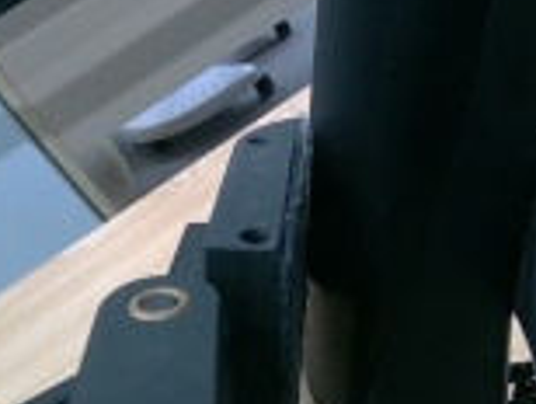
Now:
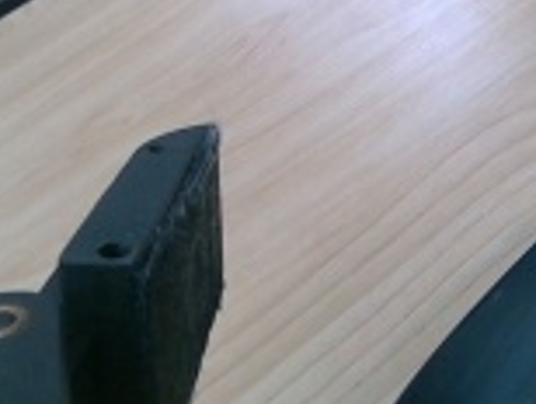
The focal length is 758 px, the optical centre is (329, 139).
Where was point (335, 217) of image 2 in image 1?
out of view
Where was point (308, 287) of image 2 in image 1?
out of view
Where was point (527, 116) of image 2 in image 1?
out of view
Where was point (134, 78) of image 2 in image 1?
hidden
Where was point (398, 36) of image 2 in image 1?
hidden
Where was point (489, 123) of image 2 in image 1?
out of view
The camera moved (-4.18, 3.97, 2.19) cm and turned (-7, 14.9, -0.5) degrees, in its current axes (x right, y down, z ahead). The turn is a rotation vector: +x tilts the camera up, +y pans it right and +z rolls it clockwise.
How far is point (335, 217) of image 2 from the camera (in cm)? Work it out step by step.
In image 1: out of view, so can't triangulate
Depth by eye ≈ 29.2 cm
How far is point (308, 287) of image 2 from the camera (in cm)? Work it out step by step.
In image 1: out of view, so can't triangulate
Depth by eye ≈ 27.3 cm
